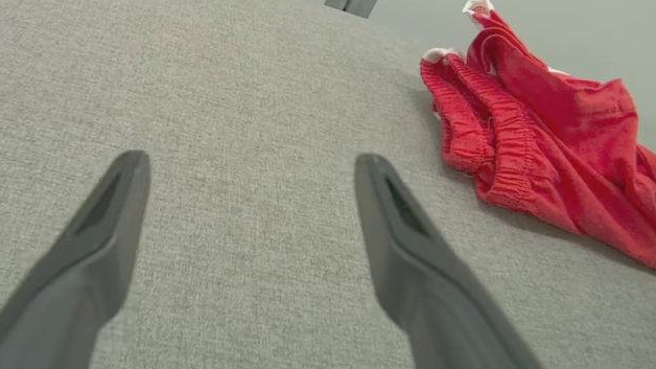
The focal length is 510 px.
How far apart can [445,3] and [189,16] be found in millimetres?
573

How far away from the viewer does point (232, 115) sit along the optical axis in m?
0.274

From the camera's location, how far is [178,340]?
18.2cm

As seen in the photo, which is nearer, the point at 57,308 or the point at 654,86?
the point at 57,308

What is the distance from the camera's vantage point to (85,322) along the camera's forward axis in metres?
0.070

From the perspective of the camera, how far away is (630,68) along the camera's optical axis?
92.5 cm

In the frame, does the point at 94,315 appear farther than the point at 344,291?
No

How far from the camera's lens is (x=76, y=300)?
0.068m

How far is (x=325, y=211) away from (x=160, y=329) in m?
0.101

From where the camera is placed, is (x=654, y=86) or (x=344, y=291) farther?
(x=654, y=86)

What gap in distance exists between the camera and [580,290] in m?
0.293

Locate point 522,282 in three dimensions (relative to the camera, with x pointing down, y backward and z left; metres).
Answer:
(0.048, -0.278, -0.096)

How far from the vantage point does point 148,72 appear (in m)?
0.271

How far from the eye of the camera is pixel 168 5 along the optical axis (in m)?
0.338

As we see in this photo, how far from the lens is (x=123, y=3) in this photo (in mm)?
316

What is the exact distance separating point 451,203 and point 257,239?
12.4 cm

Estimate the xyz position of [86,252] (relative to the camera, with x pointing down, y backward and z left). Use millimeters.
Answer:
(10, -73, 36)

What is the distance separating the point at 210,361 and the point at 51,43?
194 mm

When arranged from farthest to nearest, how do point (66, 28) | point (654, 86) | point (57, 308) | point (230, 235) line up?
point (654, 86) > point (66, 28) > point (230, 235) > point (57, 308)

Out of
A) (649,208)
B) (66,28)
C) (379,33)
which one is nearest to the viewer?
(66,28)

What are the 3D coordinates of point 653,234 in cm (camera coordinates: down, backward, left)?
(2.7, -31.8, -18.0)

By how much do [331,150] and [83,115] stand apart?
13.4 centimetres
